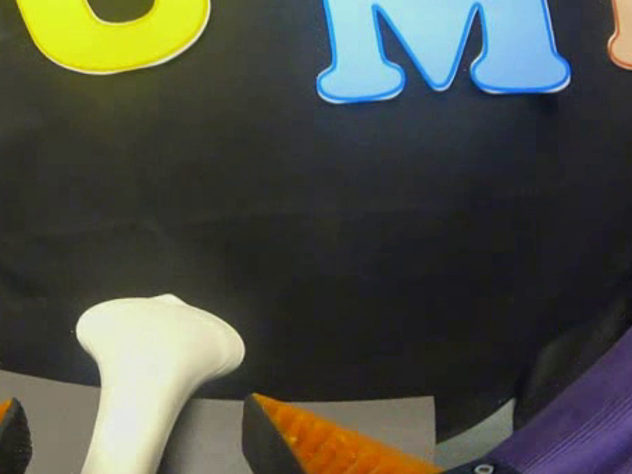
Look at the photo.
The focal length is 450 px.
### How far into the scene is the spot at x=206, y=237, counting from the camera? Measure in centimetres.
The camera sees the spot at x=206, y=237 at a depth of 69.3 centimeters.

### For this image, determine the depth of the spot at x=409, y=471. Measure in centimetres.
Seen from the camera, the spot at x=409, y=471 lies at a depth of 10.8 centimeters.

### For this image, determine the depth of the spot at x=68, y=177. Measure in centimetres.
Along the camera's viewing axis, the spot at x=68, y=177 is 61.1 centimeters out.

